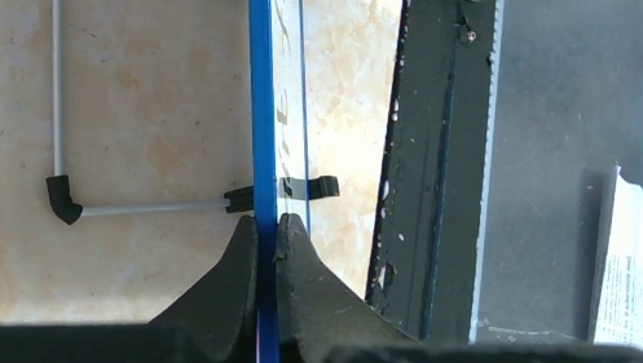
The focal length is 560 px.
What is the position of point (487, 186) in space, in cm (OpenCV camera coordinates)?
(14.6, 0.4, 51.5)

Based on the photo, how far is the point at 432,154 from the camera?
1.546 ft

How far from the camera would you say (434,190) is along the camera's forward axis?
1.540ft

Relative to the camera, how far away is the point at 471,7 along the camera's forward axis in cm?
51.6

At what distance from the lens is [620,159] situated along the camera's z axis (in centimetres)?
70.0

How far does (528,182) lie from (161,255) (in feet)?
1.264

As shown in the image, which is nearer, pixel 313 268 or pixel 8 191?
pixel 313 268

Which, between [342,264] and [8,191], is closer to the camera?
[8,191]

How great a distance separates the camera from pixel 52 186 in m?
0.268

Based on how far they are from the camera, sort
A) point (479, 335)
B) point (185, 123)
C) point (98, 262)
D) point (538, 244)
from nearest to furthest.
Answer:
point (98, 262)
point (185, 123)
point (479, 335)
point (538, 244)

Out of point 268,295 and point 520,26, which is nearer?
point 268,295

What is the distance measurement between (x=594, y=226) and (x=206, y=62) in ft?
1.632

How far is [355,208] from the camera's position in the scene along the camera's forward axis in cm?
41.3

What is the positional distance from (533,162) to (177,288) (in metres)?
0.393

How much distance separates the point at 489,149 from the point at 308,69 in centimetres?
21.3

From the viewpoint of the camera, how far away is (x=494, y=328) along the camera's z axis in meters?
0.510

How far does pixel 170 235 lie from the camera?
0.314m

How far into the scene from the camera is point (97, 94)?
0.289m

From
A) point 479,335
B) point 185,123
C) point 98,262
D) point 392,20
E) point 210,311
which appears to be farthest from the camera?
point 479,335

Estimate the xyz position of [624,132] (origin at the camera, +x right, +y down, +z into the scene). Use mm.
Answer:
(368, -61, 713)

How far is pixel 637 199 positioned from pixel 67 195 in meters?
0.660

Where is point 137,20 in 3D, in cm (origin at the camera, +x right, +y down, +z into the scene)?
(-10.5, -9.2, 30.6)

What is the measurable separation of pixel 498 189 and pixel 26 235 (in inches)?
15.90
